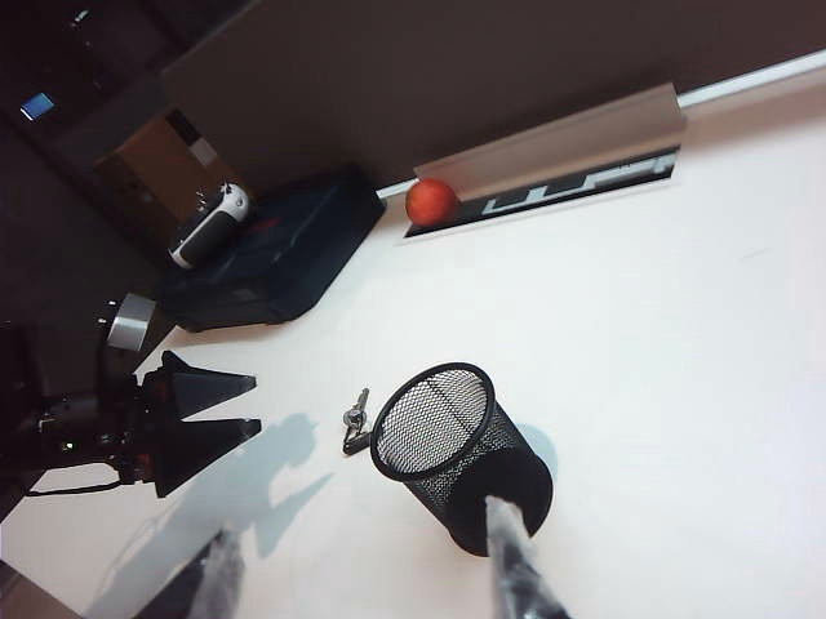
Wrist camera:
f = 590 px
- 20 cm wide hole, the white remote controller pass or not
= yes
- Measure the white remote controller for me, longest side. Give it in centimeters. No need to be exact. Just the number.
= 16
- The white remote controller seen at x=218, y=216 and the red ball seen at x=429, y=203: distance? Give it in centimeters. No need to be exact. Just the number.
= 36
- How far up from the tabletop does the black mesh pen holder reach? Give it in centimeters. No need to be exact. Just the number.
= 10
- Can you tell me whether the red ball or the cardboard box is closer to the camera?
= red ball
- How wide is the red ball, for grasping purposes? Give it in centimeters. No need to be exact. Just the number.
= 7
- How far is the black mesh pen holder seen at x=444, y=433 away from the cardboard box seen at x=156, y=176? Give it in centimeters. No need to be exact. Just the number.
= 302
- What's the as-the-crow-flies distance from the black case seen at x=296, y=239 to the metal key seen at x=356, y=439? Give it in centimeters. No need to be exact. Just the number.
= 36
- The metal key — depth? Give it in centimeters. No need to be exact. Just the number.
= 56
